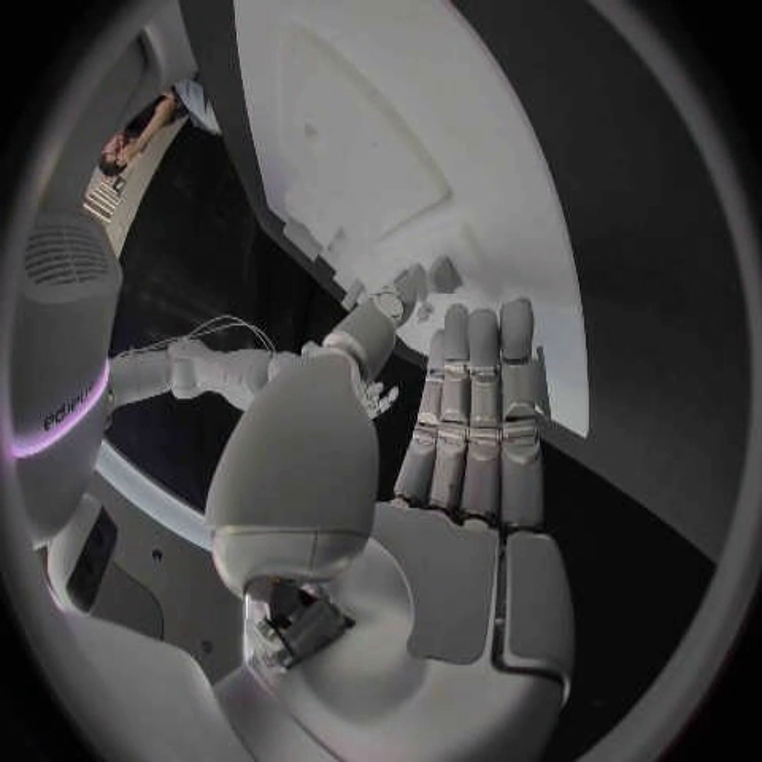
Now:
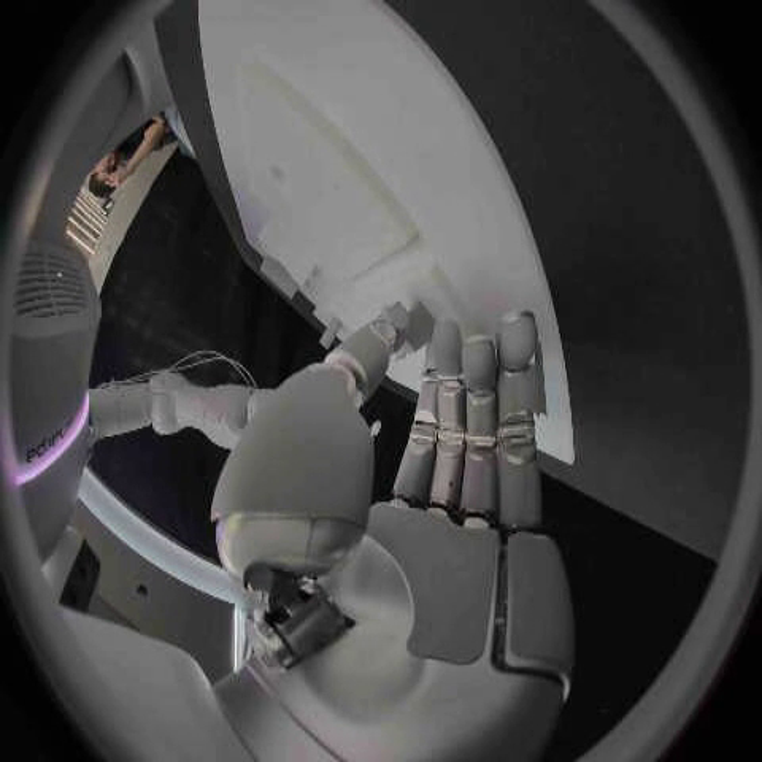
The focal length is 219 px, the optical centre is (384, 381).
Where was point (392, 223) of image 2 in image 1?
[426, 181]
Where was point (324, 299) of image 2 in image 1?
[347, 262]
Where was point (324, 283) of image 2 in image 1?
[348, 246]
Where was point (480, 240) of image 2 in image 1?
[509, 201]
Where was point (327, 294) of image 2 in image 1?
[351, 257]
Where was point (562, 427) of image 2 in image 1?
[578, 396]
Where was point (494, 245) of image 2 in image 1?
[522, 206]
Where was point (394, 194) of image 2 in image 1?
[429, 154]
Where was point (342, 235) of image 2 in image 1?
[373, 193]
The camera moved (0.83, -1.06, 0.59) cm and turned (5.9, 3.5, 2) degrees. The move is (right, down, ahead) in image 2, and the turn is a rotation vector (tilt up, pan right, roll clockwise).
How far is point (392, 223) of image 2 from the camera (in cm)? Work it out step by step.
Same point in image 1: (426, 181)
Lens distortion: too large to triangulate
Depth ≈ 8.9 cm
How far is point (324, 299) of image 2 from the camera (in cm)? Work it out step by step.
Same point in image 1: (347, 262)
Lens distortion: too large to triangulate
Depth ≈ 27.2 cm
